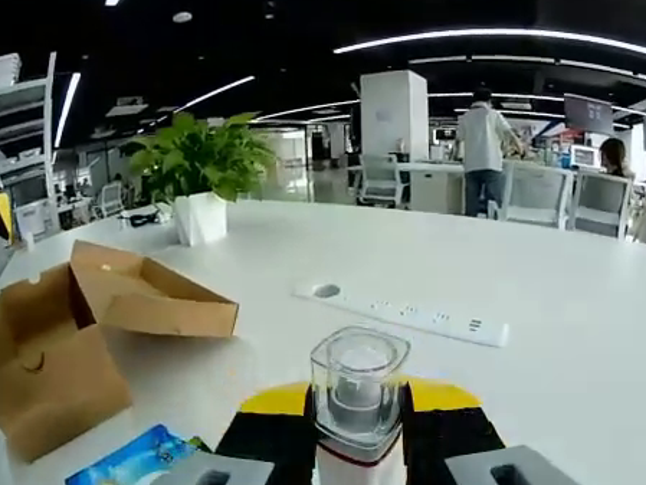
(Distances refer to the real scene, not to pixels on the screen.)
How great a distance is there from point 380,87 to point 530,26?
3119mm

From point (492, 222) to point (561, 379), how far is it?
0.646 metres

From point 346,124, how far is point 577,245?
543.5cm

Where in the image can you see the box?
(55, 334)

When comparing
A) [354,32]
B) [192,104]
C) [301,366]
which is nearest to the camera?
[301,366]

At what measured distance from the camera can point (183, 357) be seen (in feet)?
0.985

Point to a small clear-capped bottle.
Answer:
[357,377]

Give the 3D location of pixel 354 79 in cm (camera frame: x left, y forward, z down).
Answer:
(-53.3, 523.6, -313.7)

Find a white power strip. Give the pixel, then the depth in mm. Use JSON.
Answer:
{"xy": [400, 317], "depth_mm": 353}

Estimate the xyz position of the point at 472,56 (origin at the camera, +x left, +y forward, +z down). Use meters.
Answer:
(-2.336, 3.844, -3.088)

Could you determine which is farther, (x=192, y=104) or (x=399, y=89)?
(x=192, y=104)

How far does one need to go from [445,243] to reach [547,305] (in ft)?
0.967

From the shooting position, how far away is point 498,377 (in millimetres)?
227

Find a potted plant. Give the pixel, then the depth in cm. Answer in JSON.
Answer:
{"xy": [192, 169], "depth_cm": 65.3}

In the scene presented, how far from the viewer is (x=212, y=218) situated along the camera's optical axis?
28.72 inches

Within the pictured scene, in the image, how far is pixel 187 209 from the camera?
68.2 cm

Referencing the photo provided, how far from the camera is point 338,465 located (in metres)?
0.088

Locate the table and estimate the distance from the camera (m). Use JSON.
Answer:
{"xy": [587, 370], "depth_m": 0.195}

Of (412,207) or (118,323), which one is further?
(412,207)

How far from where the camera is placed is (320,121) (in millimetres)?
5532

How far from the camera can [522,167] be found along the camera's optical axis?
1.553 meters

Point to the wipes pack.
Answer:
[134, 478]

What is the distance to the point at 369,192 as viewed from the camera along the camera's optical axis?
3370 mm
